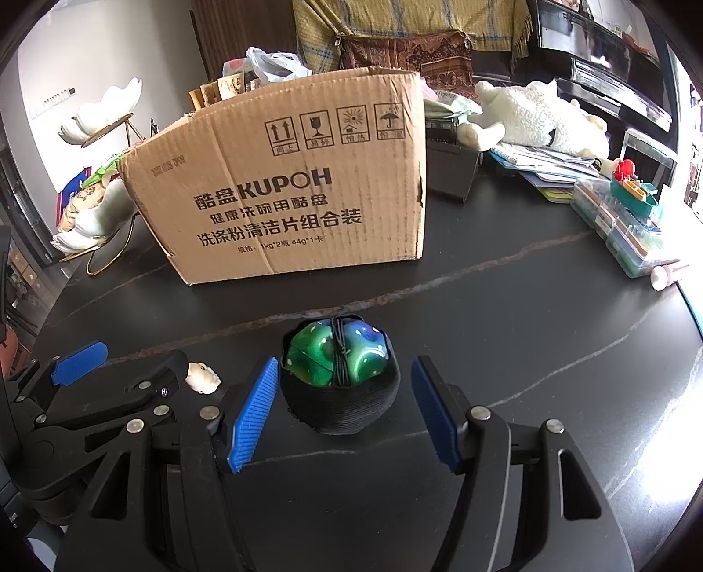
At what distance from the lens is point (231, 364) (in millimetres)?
185

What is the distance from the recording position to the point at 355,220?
0.192 meters

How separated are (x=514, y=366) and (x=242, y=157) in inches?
8.83

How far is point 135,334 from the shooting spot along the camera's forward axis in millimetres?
220

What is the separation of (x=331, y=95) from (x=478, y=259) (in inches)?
6.96

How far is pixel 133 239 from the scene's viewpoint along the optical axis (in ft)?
1.226

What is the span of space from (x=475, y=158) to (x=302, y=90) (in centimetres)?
24.0

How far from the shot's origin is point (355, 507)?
4.40 inches

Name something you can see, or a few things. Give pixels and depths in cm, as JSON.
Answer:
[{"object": "ball", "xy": [338, 374], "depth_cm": 11.0}]

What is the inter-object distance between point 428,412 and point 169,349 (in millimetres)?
219

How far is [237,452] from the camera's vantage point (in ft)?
0.209

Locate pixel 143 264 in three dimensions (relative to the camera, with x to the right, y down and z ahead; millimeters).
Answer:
(-285, -31, 306)

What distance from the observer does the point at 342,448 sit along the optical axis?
0.448 feet

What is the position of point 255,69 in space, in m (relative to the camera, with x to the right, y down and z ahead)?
(-0.469, -1.154, 1.034)

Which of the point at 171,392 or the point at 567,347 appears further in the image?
the point at 567,347

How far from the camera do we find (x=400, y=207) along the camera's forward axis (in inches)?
7.21

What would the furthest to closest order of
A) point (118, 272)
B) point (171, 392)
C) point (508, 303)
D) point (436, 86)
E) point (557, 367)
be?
point (436, 86) > point (118, 272) > point (508, 303) > point (557, 367) > point (171, 392)

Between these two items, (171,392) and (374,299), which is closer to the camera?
(171,392)
